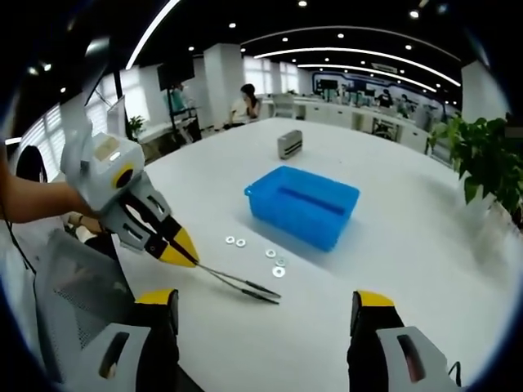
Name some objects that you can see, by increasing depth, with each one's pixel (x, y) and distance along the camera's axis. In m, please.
- silver metal washer: [279, 272], 0.220 m
- blue plastic bin: [315, 209], 0.311 m
- gray metal box: [290, 144], 0.489 m
- green potted plant: [136, 123], 2.122 m
- gray mesh chair: [283, 104], 2.624 m
- black computer monitor: [358, 84], 3.664 m
- black computer monitor: [324, 84], 4.201 m

